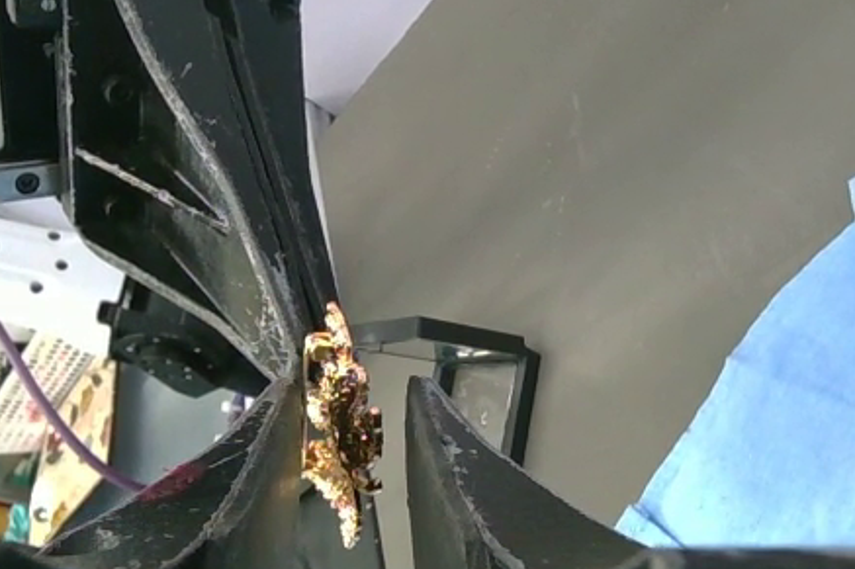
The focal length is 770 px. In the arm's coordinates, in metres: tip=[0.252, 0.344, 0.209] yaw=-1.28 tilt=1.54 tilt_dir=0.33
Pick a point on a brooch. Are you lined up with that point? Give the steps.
Brooch: at (341, 435)
Spot straight below the gripper: (354, 391)
Gap right in the picture ≈ 0.005 m
Gap up in the picture ≈ -0.014 m
Picture right, in the arm's axes = (cos(yaw), sin(yaw)) = (cos(-1.28), sin(-1.28)) = (0.287, -0.958)
Picture up, in the arm's axes = (-sin(yaw), cos(yaw)) = (0.958, 0.287)
Move = gap right · picture right + gap up · picture up = 0.005 · (0.287, -0.958) + (-0.014) · (0.958, 0.287) = (-0.012, -0.009) m
Goal = tip + move = (0.252, 0.344) + (-0.012, -0.009) = (0.240, 0.335) m
Distance to move = √((-0.012)² + (-0.009)²) = 0.015 m
Lined up (within 0.02 m)? 0.015 < 0.02, so yes
